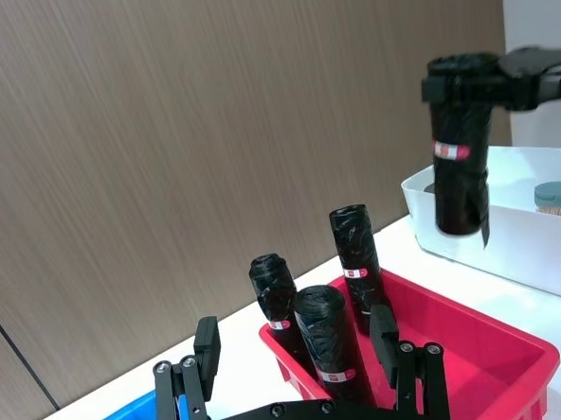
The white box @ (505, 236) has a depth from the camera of 0.459 m.
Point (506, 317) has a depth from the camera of 0.443 m.
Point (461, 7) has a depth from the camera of 0.695 m.
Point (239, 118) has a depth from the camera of 0.553 m.
